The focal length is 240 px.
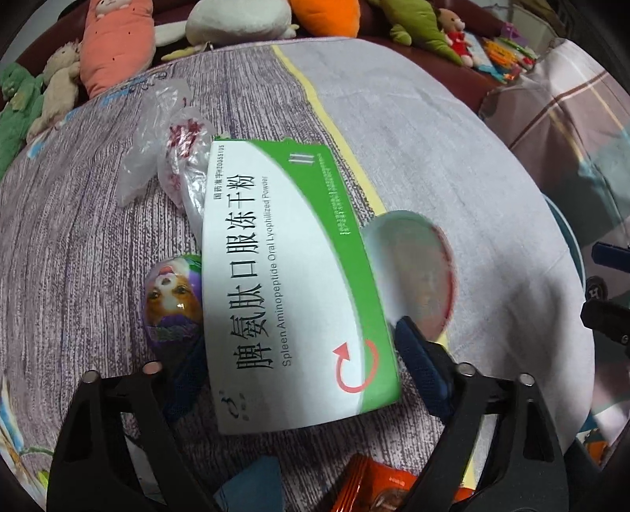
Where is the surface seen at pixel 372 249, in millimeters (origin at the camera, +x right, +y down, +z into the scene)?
(30, -3, 113)

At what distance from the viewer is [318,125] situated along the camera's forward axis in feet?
0.628

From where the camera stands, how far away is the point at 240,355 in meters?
0.076

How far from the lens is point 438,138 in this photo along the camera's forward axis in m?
0.199

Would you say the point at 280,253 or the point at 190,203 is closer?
the point at 280,253

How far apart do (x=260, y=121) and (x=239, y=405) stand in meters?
0.211

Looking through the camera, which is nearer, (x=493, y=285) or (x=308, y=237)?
(x=308, y=237)

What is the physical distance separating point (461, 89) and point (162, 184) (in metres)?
0.753

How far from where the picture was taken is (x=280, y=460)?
3.36 inches

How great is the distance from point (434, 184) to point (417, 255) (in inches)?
3.84

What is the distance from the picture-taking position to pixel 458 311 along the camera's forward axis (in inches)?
4.92

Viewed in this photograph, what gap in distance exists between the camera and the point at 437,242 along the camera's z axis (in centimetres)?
10.3

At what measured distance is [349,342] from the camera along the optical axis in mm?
86

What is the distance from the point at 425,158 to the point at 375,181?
65mm

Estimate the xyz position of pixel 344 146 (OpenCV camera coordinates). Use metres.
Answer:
(0.029, -0.089, 0.181)

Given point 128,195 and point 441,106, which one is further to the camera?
point 441,106

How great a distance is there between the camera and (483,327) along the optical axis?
4.75 inches

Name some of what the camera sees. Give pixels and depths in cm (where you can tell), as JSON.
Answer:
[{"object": "dog-print packet", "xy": [173, 300], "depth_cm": 9.7}, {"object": "crumpled clear plastic bag", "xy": [170, 150]}, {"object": "cloth-covered table", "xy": [452, 138], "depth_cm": 20.4}, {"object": "round jelly cup", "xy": [409, 271], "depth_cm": 10.6}]
